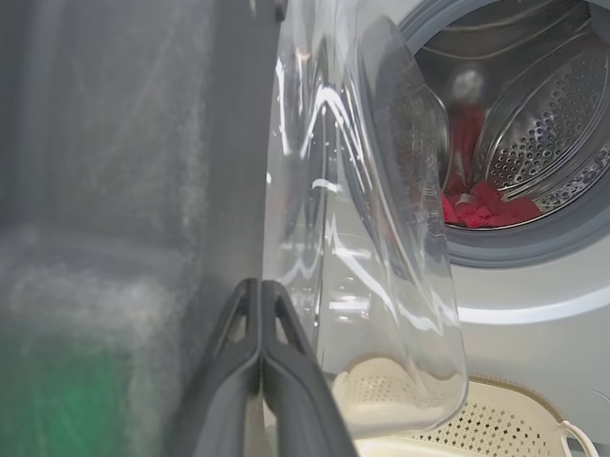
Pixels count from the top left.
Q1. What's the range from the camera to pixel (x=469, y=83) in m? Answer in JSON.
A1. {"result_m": 0.707}

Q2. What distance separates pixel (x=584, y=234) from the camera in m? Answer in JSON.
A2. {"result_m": 0.461}

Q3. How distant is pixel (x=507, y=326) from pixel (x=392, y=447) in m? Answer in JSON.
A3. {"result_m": 0.235}

